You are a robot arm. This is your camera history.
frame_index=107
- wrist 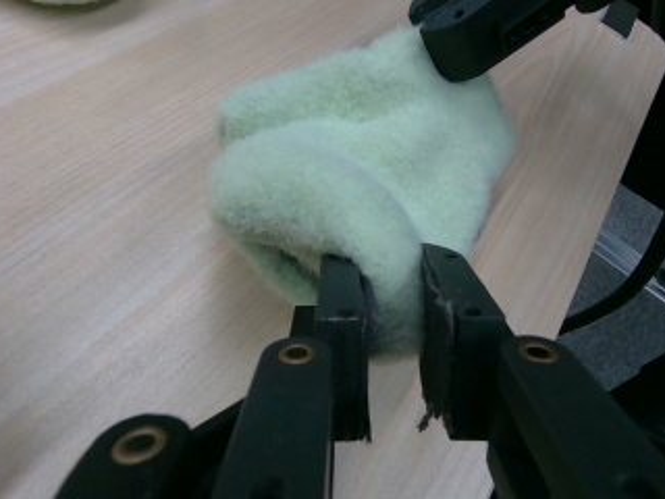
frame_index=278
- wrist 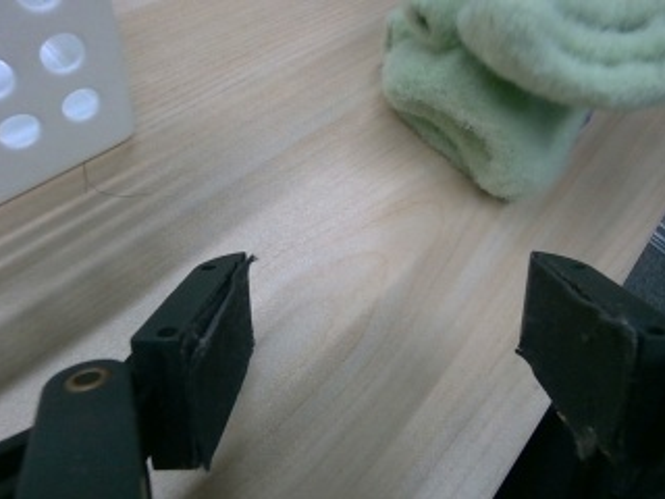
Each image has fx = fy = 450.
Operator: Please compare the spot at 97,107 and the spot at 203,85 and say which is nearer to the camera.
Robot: spot at 97,107
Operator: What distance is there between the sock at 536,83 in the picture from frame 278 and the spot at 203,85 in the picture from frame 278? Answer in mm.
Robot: 105
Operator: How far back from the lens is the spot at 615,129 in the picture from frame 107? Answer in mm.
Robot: 233
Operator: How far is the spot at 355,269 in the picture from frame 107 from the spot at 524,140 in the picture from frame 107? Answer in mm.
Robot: 161
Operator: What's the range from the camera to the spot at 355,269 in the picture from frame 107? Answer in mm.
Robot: 83
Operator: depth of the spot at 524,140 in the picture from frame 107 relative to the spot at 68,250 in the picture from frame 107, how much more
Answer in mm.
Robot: 78
